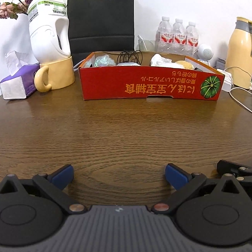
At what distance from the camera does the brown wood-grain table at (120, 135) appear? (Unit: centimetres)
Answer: 20.5
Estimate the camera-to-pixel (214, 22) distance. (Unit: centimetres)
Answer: 47.6
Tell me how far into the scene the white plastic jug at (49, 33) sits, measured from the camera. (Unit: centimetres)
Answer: 26.2
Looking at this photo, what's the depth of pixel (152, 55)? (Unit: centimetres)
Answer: 44.5
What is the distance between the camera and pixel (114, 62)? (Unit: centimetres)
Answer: 41.0
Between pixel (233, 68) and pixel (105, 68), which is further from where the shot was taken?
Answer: pixel (233, 68)
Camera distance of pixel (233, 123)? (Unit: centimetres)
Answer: 23.8
